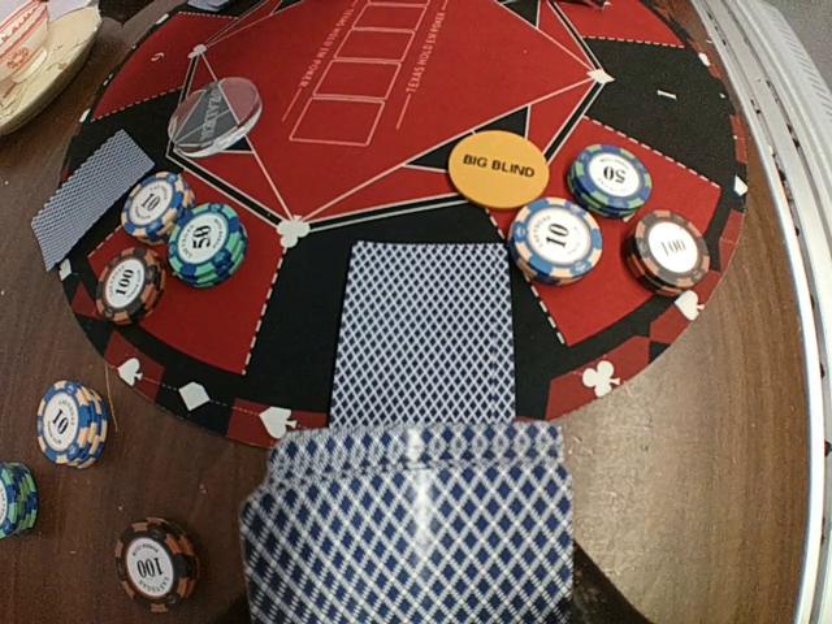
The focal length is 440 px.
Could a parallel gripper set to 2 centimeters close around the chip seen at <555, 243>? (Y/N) N
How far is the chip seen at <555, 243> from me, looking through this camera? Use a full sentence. The camera depth at the chip seen at <555, 243> is 17.7 centimeters.
